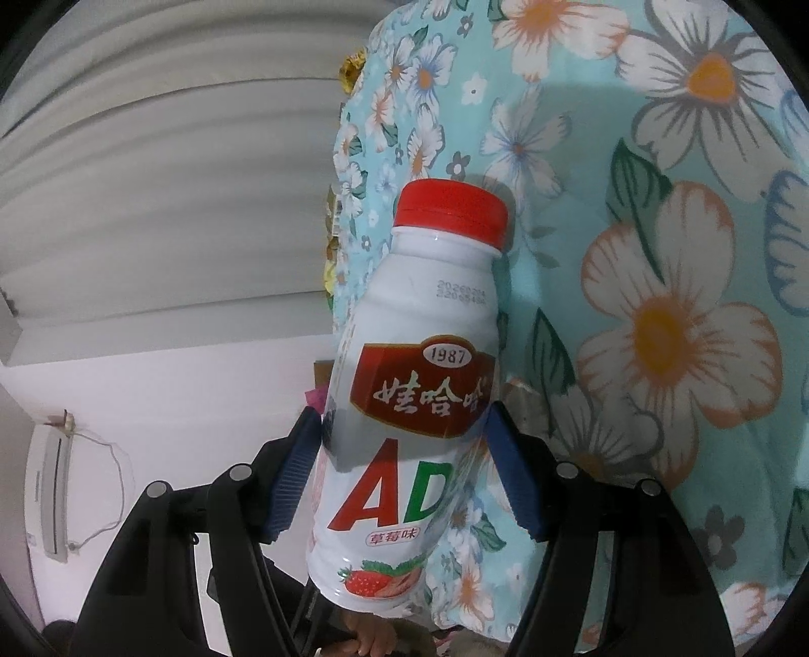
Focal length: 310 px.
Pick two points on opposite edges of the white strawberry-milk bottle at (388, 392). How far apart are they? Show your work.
Actual size ≈ 5.4 cm
Edge pixels: (330, 380), (484, 413)
Size in the image = √((484 - 330)² + (413 - 380)²) = 157 px
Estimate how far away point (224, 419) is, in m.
1.27
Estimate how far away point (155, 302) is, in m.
1.04
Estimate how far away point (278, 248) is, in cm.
115.1
